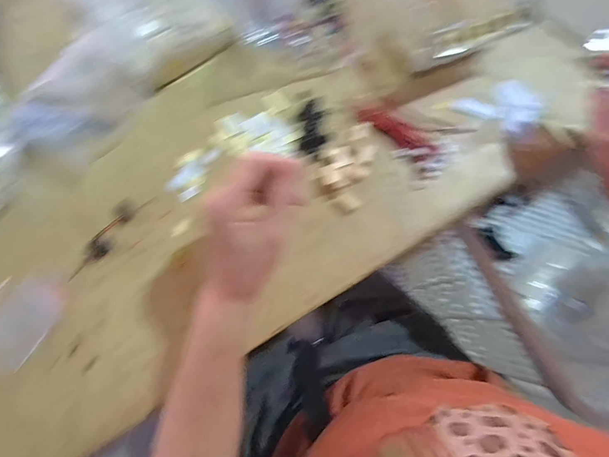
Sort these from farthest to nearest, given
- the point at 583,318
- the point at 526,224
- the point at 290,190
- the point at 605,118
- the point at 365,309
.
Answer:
the point at 526,224
the point at 583,318
the point at 365,309
the point at 605,118
the point at 290,190

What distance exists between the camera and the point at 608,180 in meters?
0.347

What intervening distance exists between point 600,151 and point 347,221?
24.5cm

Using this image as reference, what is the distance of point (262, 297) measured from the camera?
31.4cm

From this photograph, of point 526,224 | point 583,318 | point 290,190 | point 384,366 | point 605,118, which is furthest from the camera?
point 526,224

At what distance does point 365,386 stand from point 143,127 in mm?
414

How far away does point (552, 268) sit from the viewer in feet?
2.478

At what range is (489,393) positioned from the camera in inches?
13.18

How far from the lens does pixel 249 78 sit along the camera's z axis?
0.411 meters

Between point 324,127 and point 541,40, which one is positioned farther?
point 541,40

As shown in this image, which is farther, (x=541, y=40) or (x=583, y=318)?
(x=583, y=318)

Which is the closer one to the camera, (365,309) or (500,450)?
(500,450)

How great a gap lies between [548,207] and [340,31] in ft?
2.315

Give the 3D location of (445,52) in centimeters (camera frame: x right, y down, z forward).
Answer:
(15.2, -19.4, 37.6)

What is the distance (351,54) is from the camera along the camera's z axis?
422 millimetres

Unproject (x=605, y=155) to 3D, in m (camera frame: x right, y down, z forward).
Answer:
(0.282, -0.070, 0.339)

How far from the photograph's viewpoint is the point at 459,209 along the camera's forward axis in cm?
38.7

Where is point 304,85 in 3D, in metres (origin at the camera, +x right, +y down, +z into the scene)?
(-0.003, -0.179, 0.409)

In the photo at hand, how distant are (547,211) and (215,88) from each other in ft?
2.720

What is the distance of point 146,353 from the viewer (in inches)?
12.88

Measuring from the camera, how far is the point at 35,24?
0.393 meters

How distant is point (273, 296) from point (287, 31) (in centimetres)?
35.0

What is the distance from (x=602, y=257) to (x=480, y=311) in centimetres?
43.5
